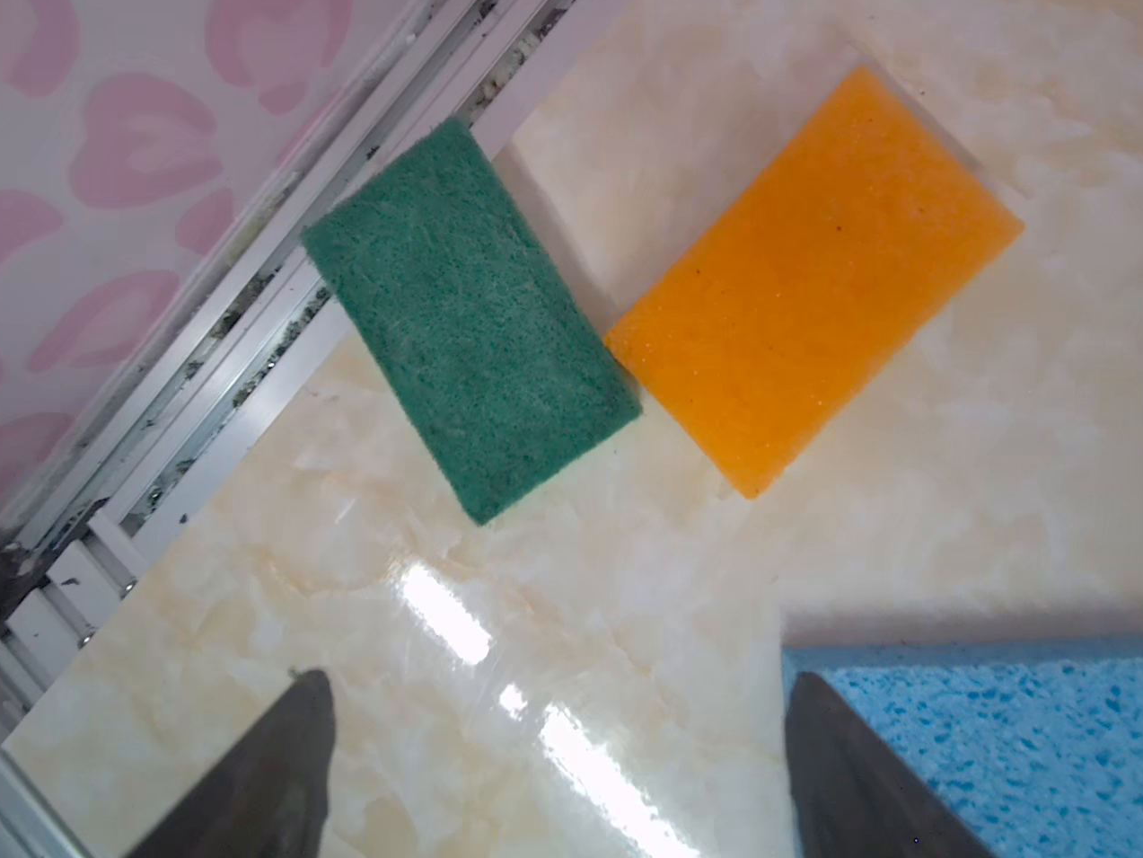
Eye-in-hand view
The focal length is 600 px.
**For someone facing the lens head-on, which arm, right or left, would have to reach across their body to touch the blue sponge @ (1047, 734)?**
Right.

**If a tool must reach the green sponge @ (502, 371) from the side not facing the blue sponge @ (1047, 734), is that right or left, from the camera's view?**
Left.

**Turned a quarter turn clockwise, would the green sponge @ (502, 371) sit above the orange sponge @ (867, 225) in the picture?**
Yes.

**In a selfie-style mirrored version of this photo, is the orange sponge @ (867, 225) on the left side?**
Yes.

